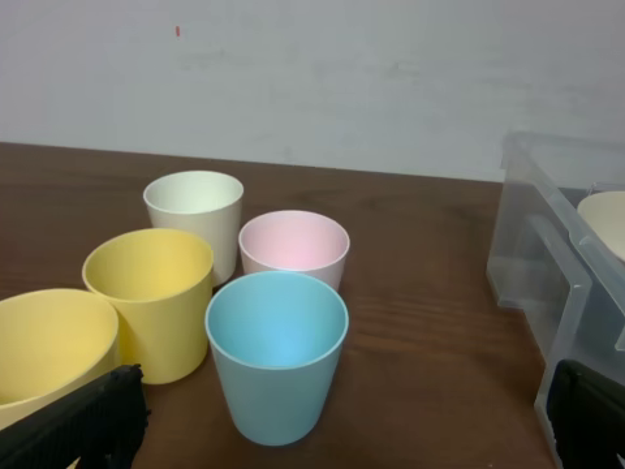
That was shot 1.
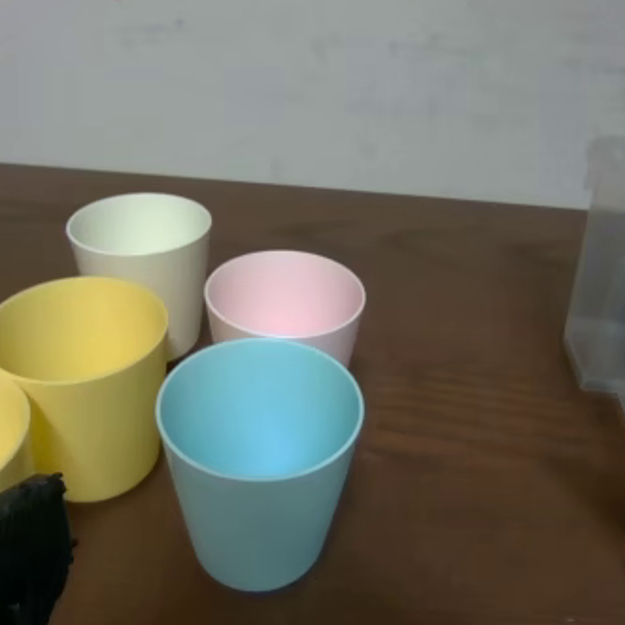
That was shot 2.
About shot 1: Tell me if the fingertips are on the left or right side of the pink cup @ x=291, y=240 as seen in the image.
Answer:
Right
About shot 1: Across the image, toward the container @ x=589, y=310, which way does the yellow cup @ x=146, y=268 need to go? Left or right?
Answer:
Right
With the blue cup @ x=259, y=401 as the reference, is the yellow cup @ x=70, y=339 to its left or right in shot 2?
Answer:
Left
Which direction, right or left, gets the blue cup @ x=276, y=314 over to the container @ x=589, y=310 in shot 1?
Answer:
Right
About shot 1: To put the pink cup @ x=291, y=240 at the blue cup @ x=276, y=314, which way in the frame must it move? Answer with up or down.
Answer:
Down
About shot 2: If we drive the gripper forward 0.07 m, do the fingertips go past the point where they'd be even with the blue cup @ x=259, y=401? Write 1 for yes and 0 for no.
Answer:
0
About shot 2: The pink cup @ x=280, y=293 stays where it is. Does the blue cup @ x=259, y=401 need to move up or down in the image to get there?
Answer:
Up
